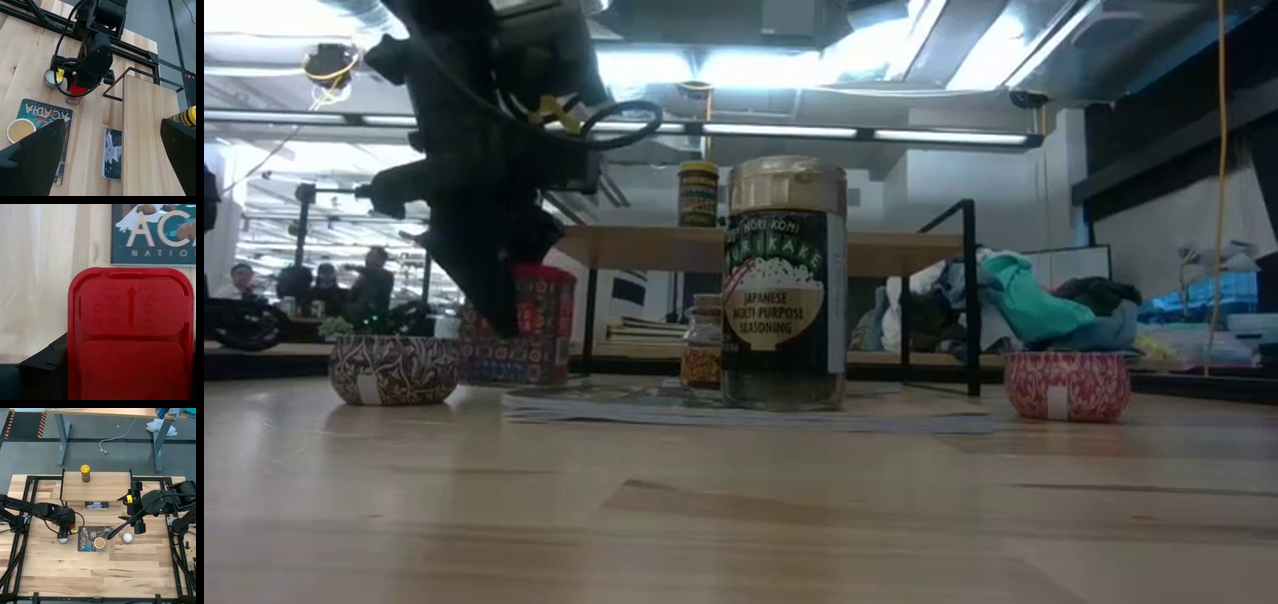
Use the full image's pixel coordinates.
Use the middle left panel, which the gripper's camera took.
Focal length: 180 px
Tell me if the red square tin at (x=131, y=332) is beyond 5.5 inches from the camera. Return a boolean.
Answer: False
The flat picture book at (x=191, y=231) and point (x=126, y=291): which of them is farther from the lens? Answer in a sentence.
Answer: Seen from the camera, of the flat picture book at (x=191, y=231) and point (x=126, y=291) the further one is the flat picture book at (x=191, y=231).
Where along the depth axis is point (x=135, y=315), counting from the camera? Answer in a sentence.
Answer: Seen from the camera, point (x=135, y=315) lies at a depth of 2.7 inches.
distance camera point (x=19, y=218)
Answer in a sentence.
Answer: From the lens, point (x=19, y=218) is about 6.1 inches away.
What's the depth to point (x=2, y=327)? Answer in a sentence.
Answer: The z-distance from the camera to point (x=2, y=327) is 6.2 inches.
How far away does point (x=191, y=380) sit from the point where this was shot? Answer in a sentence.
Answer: From where the picture was taken, point (x=191, y=380) is about 2.5 inches away.
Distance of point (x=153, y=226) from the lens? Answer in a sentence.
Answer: From where the picture was taken, point (x=153, y=226) is about 5.5 inches away.
